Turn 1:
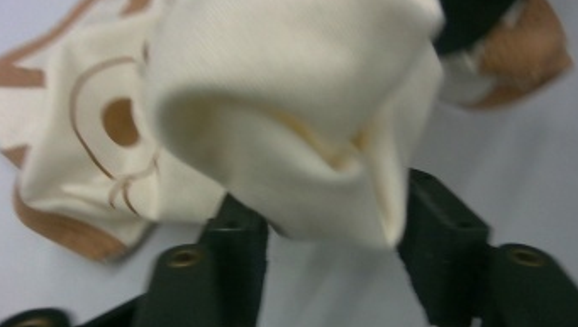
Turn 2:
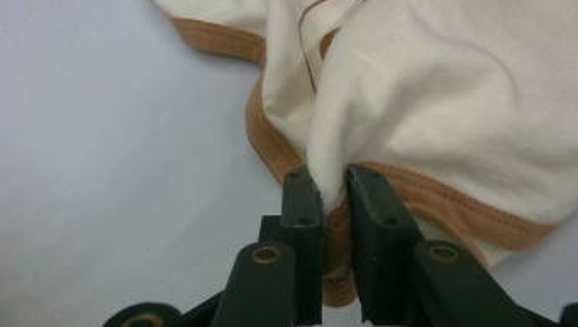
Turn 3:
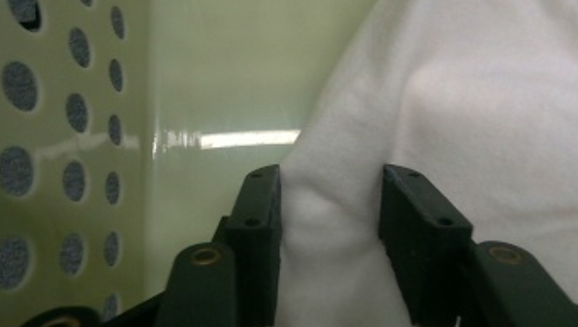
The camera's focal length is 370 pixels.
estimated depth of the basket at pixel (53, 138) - 2.9 inches
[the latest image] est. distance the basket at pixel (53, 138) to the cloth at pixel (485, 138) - 3.9 inches
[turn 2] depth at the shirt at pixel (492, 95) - 3.6 inches
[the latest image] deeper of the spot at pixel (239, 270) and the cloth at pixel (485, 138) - The cloth at pixel (485, 138)
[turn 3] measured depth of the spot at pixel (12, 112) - 2.5 inches
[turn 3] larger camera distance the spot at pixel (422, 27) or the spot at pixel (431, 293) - The spot at pixel (422, 27)
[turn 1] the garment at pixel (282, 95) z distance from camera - 2.3 inches
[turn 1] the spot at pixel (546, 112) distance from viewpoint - 6.2 inches
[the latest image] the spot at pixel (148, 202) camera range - 4.4 inches
